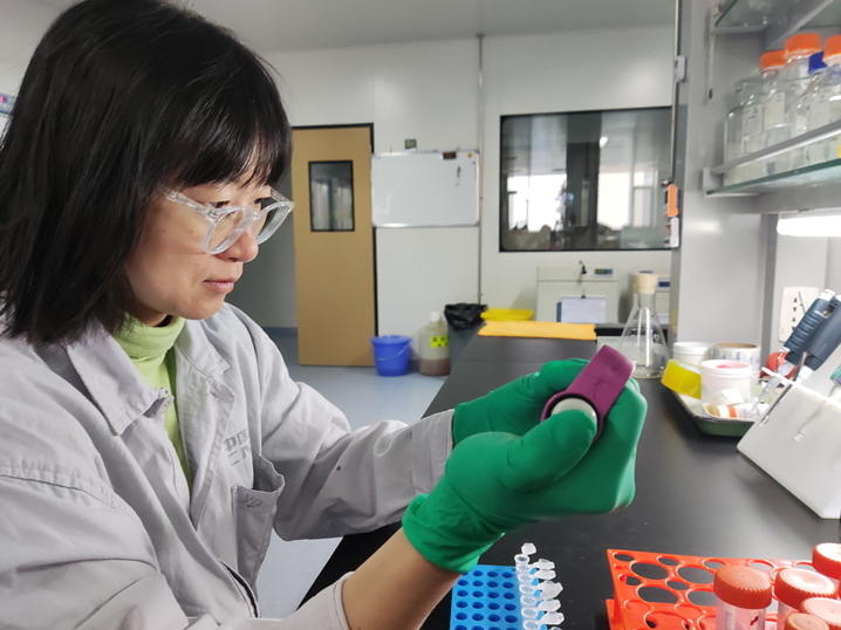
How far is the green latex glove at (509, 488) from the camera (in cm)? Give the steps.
Edges: (402, 526), (643, 425)
True size: about 16.6 cm
Apparent size = sqrt((643 - 402)^2 + (526 - 425)^2) = 261 px
Focal length: about 610 px
Depth = focal length * true size / apparent size = 610 * 16.6 / 261 = 38.8 cm
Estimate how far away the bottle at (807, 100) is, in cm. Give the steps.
Edges: (810, 56), (809, 164)
True size: about 17.4 cm
Apparent size = sqrt((810 - 809)^2 + (164 - 56)^2) = 108 px
Depth = focal length * true size / apparent size = 610 * 17.4 / 108 = 98.3 cm
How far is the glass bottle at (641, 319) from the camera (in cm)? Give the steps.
Edges: (633, 274), (647, 378)
True size: about 24.2 cm
Apparent size = sqrt((647 - 633)^2 + (378 - 274)^2) = 105 px
Depth = focal length * true size / apparent size = 610 * 24.2 / 105 = 140.6 cm
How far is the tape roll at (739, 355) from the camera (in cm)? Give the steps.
Edges: (711, 352), (760, 361)
True size: about 9.4 cm
Apparent size = sqrt((760 - 711)^2 + (361 - 352)^2) = 50 px
Depth = focal length * true size / apparent size = 610 * 9.4 / 50 = 114.7 cm
